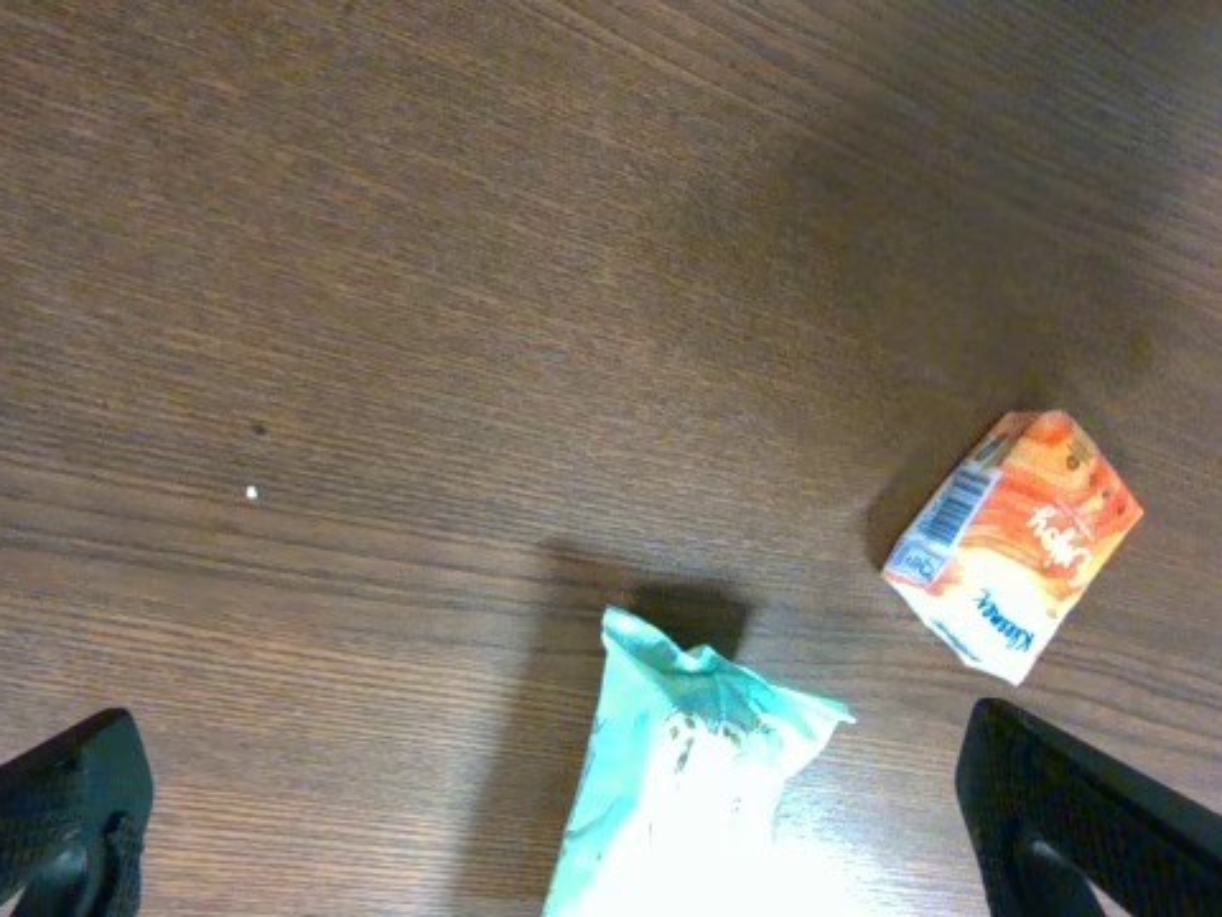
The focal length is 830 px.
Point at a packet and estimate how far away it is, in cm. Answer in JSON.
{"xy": [1001, 551], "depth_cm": 25.6}
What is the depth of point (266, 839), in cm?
22.7
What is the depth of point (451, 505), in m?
0.229
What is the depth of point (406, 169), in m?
0.213
